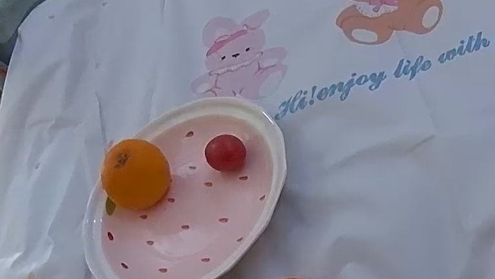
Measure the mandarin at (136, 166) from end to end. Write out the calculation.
True size ≈ 6.4 cm
Endpoints: (136, 138), (136, 211)
Apparent size = 211 - 138 = 73 px
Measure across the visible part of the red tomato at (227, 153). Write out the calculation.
True size ≈ 3.6 cm
Endpoints: (204, 153), (246, 153)
Apparent size = 246 - 204 = 42 px
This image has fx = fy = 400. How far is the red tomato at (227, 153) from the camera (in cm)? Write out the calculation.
Distance = focal length * true size / apparent size = 400 * 3.6 / 42 = 34.3 cm
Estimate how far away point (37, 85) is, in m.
0.477
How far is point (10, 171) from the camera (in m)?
0.442
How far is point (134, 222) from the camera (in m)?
0.343
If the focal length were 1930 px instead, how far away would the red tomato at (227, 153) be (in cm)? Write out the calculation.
Distance = focal length * true size / apparent size = 1930 * 3.6 / 42 = 165.4 cm
